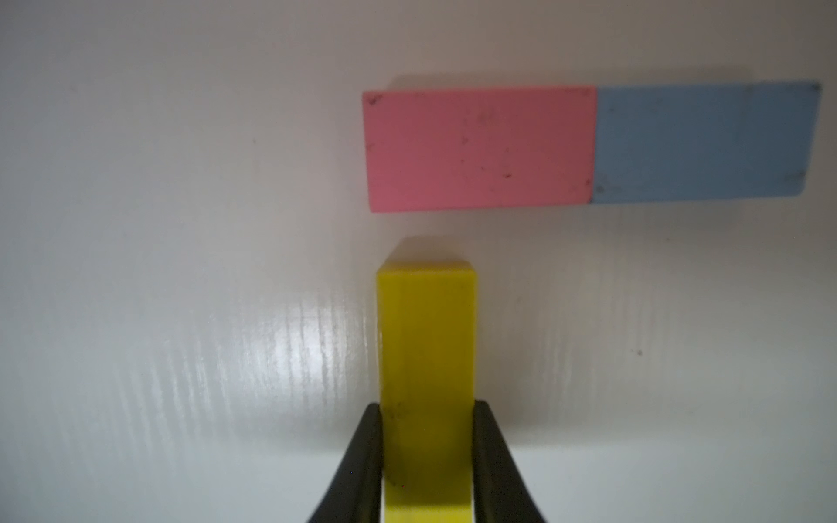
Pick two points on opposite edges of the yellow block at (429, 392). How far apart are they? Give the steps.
Actual size: about 2.6 cm
Opposite edges: (381, 392), (473, 392)
Size in pixels = 473 - 381 = 92 px
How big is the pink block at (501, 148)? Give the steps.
Actual size: about 6.2 cm
Opposite edges: (366, 152), (594, 146)
Size in pixels = sqrt((594 - 366)^2 + (152 - 146)^2) = 228 px
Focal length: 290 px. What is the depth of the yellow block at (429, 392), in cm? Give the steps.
Distance = focal length * actual size / size in pixels = 290 * 2.6 / 92 = 8.2 cm
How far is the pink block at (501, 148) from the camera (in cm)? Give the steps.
Distance = focal length * actual size / size in pixels = 290 * 6.2 / 228 = 7.9 cm
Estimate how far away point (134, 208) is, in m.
0.09
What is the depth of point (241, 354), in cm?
9.7
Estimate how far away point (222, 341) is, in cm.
9.6
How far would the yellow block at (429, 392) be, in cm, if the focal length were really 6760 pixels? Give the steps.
Distance = focal length * actual size / size in pixels = 6760 * 2.6 / 92 = 191.0 cm
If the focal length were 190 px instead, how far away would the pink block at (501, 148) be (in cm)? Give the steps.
Distance = focal length * actual size / size in pixels = 190 * 6.2 / 228 = 5.2 cm
